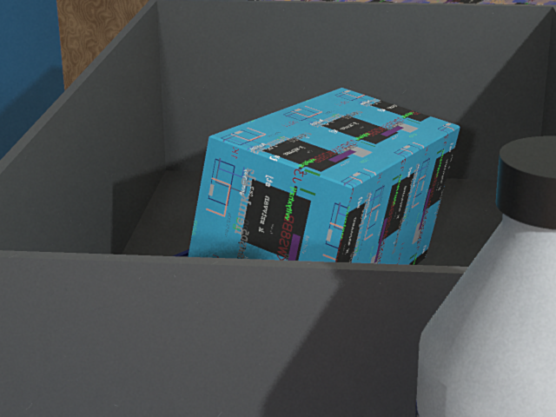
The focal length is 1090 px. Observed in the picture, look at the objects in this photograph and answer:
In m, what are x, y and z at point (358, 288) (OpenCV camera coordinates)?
(0.026, 0.026, 0.347)

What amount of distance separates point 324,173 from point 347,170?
1.4cm

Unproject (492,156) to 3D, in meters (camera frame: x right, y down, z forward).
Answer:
(0.142, -0.034, 0.719)

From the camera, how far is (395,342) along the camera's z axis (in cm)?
35.3

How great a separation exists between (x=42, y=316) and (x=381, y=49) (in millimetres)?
391

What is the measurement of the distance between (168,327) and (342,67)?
378 mm

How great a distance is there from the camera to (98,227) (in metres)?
0.57

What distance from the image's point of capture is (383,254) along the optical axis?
51.3cm

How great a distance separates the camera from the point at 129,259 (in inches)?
13.87

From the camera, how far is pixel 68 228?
20.34 inches

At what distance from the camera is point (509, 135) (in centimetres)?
71.2

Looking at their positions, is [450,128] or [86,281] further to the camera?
[450,128]

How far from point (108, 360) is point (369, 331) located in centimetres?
8.9

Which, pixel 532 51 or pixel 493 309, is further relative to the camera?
pixel 532 51

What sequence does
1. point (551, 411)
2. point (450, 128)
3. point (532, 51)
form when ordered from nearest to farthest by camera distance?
point (551, 411), point (450, 128), point (532, 51)

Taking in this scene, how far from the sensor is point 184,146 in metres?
0.74

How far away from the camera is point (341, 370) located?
35.9 centimetres

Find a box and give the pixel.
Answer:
(325, 183)
